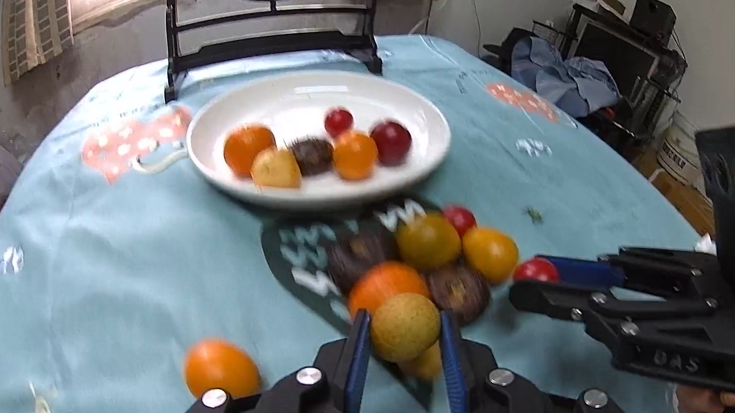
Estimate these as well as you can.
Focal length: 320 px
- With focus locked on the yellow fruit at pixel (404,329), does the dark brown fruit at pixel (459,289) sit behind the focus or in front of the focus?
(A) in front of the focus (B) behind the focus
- B
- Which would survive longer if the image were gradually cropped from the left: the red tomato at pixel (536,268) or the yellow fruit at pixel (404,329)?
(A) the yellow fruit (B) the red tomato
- B
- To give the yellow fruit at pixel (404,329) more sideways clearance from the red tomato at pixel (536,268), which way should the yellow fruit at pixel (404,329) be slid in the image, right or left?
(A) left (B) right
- A
